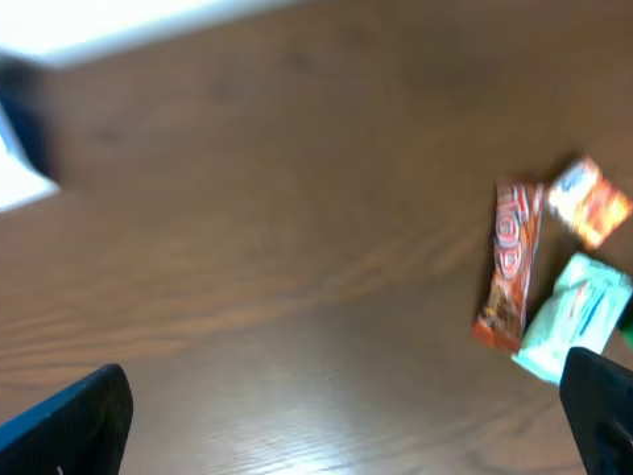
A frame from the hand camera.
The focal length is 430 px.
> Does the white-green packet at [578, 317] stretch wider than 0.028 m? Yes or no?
yes
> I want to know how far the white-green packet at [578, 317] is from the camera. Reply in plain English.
From the viewpoint of this photo, the white-green packet at [578, 317] is 40.0 cm away.
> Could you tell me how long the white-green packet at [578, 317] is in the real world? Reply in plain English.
The longest visible dimension of the white-green packet at [578, 317] is 12.4 cm.
